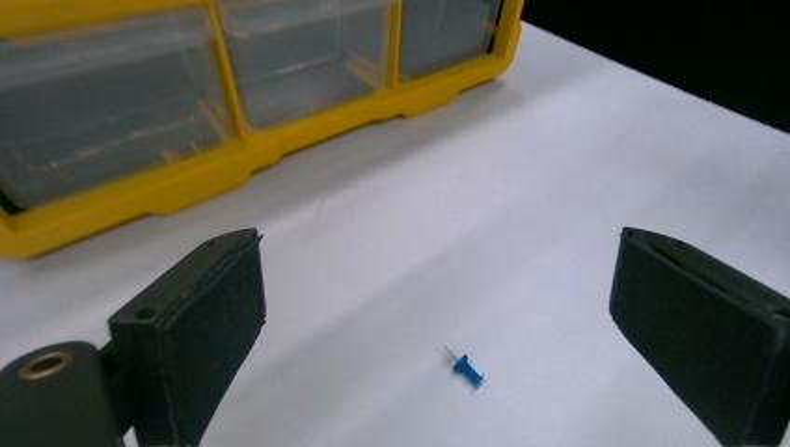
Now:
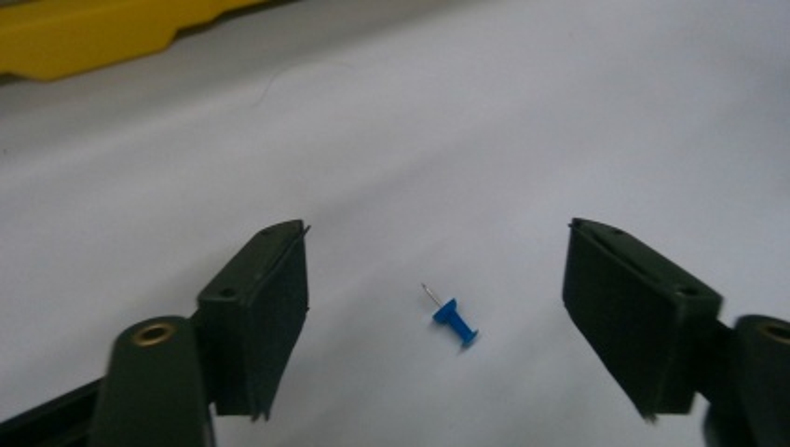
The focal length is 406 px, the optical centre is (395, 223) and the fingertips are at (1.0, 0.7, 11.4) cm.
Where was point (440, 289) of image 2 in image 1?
[455, 348]
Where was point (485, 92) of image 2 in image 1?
[479, 198]
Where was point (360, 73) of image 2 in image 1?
[385, 192]
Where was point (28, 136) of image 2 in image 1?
[163, 256]
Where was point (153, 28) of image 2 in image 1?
[235, 174]
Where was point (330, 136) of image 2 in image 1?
[367, 242]
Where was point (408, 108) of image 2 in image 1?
[423, 216]
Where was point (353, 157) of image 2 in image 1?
[384, 256]
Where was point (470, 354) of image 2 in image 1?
[479, 392]
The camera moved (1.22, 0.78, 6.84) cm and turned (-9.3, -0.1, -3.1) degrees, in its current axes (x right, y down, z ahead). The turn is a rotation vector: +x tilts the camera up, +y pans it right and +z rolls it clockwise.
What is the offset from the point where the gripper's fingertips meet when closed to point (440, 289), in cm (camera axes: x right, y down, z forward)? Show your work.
In image 1: (455, 348)
Lens distortion: small
Corrected for the turn = (455, 348) rotated by (9.3, 0.1, 3.1) degrees = (449, 282)
Shift in x = 449 - 440 = 9 px, too small to triangulate
Estimated depth ≈ 13.3 cm
Right of the camera = (x - centre x) × depth / focal length = (440 - 395) × 13.3 / 406 = 1.5 cm
Down from the camera = (y - centre y) × depth / focal length = (289 - 223) × 13.3 / 406 = 2.2 cm
Offset = (right, down, depth) - fingertips = (1.5, 2.2, 13.3) - (1.0, 0.7, 11.4) = (0.5, 1.5, 1.9) cm
Between the fingers? no
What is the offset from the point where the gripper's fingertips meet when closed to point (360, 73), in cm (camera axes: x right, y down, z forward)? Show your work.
In image 1: (385, 192)
Lens distortion: small
Corrected for the turn = (385, 192) rotated by (9.3, 0.1, 3.1) degrees = (389, 124)
Shift in y = 124 - 73 = 51 px
Pixels from centre = 124 - 223 = -99 px
Depth = (focal length × move down - pixels from centre × move ahead) / shift = (406 × 0.78 - (-99) × 6.84) / 51 = (316.68 - (-677.16)) / 51 = 993.84 / 51 = 19.5 cm
Right of the camera = (x - centre x) × depth / focal length = (360 - 395) × 19.5 / 406 = -1.7 cm
Down from the camera = (y - centre y) × depth / focal length = (73 - 223) × 19.5 / 406 = -7.2 cm
Offset = (right, down, depth) - fingertips = (-1.7, -7.2, 19.5) - (1.0, 0.7, 11.4) = (-2.7, -7.9, 8.1) cm
Between the fingers? no
